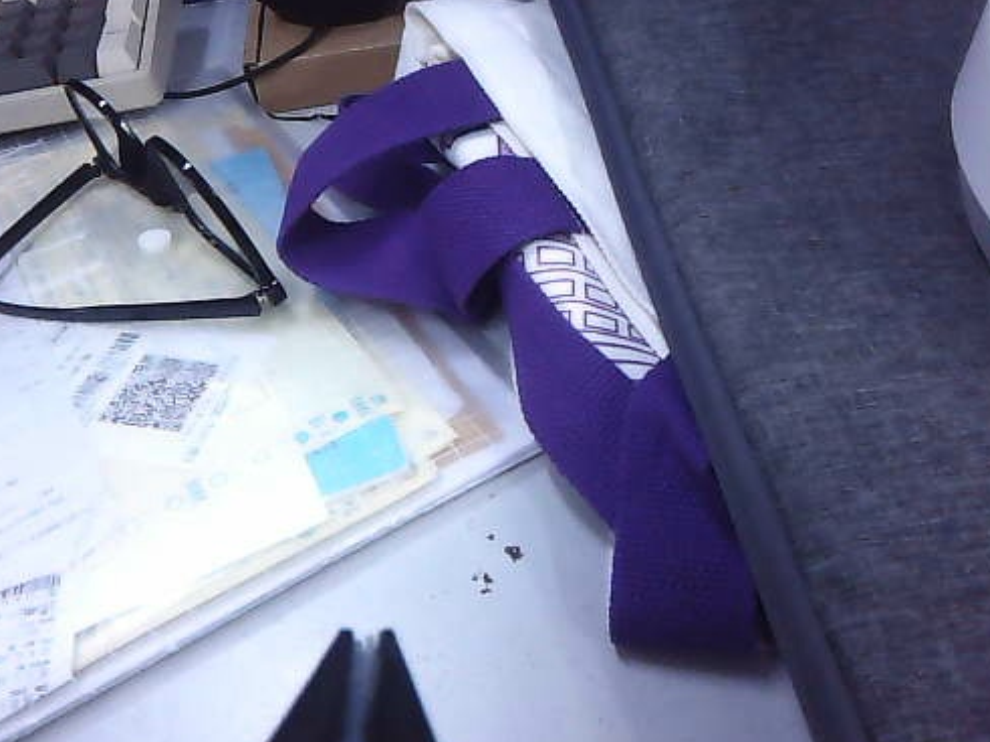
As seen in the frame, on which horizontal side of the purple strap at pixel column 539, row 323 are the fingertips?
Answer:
left
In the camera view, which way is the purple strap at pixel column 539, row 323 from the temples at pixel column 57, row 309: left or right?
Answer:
right
